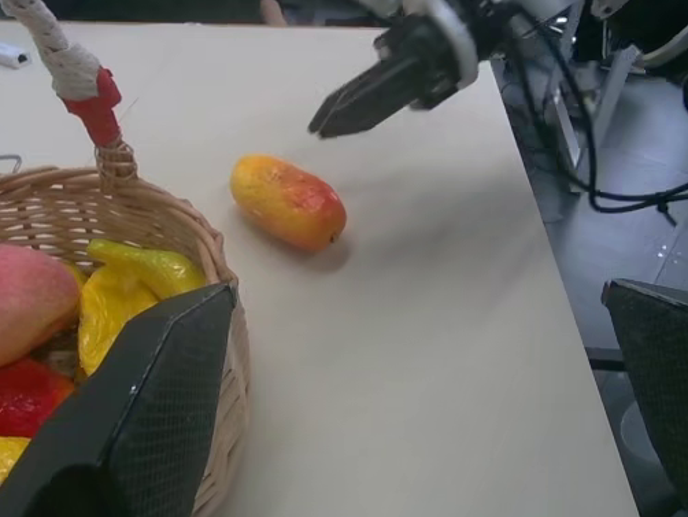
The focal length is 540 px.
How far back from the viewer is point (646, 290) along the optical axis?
0.09 metres

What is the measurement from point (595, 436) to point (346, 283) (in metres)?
0.18

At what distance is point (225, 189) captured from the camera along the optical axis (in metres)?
0.44

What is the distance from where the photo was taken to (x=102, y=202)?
0.32 metres

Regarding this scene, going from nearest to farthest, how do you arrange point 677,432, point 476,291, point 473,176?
1. point 677,432
2. point 476,291
3. point 473,176

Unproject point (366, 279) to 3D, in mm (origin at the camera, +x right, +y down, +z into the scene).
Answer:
(15, 14, 371)

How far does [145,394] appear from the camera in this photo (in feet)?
0.21

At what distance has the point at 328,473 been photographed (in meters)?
0.27

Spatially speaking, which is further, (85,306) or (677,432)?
(85,306)

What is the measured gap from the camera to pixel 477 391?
307mm

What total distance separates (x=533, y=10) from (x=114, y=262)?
28.3cm

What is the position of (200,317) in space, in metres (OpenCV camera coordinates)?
(-0.022, 0.009, 0.085)

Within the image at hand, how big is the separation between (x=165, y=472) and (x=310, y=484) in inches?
8.51

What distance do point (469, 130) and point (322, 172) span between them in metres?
0.15

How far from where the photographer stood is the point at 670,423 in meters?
0.08

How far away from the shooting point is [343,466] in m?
0.27

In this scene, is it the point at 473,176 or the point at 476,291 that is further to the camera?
the point at 473,176

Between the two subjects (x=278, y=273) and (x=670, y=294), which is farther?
(x=278, y=273)

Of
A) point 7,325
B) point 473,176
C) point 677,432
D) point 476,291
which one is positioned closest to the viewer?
point 677,432

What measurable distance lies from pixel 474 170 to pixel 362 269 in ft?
0.51

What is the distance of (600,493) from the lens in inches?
10.35

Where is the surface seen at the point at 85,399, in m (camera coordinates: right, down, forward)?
(-0.030, 0.017, 0.064)

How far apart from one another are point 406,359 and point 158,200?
0.17 m
